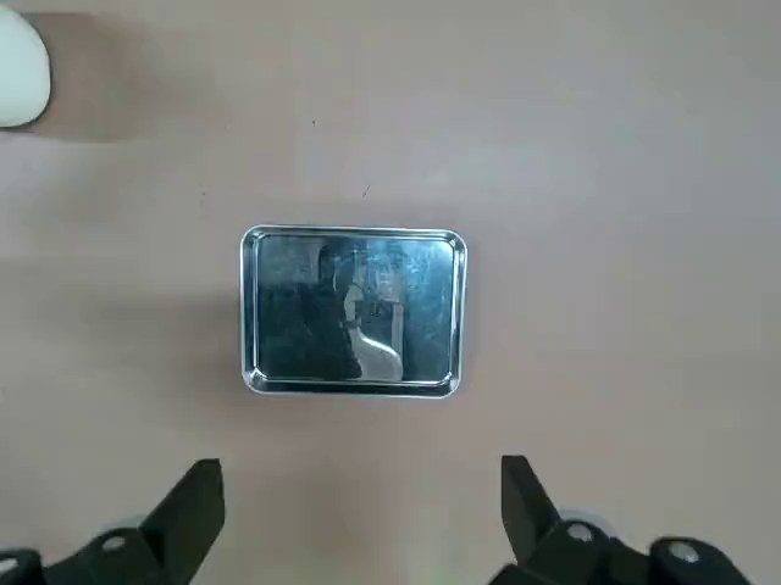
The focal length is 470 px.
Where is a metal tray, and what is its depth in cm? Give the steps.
Pixel: (354, 310)
Opposite edges: (241, 308), (463, 313)
Size in pixels = sqrt((463 - 241)^2 + (313 - 308)^2) = 222 px
Physical size ≈ 27.0 cm
Depth = focal length * physical size / size in pixels = 470 * 27.0 / 222 = 57.2 cm
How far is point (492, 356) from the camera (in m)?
0.587
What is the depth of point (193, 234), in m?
0.568
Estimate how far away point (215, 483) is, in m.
0.132
